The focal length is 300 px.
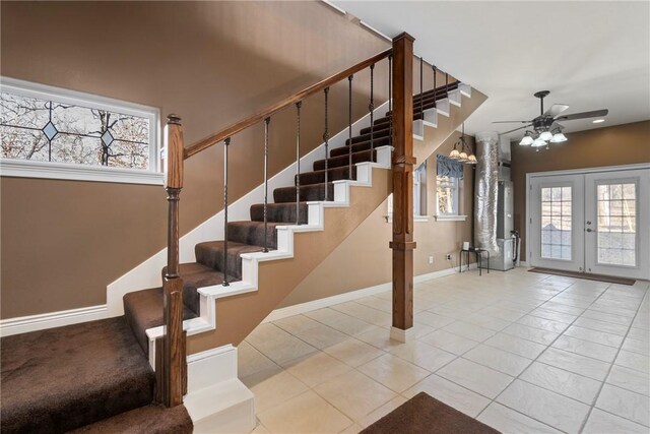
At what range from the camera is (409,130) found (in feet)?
9.42

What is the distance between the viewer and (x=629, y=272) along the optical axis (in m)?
5.75

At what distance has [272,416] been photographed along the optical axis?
1878 millimetres

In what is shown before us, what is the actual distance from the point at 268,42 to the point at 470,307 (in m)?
4.10

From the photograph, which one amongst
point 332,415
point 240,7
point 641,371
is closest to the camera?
point 332,415

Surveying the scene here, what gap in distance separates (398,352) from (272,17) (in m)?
3.78

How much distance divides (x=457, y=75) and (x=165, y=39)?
3.19 metres

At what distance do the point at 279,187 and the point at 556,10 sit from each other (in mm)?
2994

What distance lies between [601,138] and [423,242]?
4265mm

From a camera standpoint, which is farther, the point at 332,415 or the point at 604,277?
the point at 604,277

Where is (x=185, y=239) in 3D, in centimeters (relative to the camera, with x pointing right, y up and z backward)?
(-132, -21, -288)

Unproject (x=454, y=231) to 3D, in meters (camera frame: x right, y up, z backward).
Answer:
(2.65, -0.29, -6.21)

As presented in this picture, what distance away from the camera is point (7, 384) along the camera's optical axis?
4.93 feet

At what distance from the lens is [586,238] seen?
6254 mm

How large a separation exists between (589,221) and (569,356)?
16.3ft

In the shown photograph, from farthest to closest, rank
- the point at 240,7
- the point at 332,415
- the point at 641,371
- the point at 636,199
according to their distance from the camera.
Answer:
1. the point at 636,199
2. the point at 240,7
3. the point at 641,371
4. the point at 332,415

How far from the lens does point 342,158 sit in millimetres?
3350

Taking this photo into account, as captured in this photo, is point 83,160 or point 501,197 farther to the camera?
point 501,197

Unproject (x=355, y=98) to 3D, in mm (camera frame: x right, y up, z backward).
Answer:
(456, 1747, -4465)

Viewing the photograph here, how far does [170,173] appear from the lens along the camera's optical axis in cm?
168

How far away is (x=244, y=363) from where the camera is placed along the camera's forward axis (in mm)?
2521

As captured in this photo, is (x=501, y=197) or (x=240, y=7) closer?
(x=240, y=7)

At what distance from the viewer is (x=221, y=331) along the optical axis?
1865 millimetres
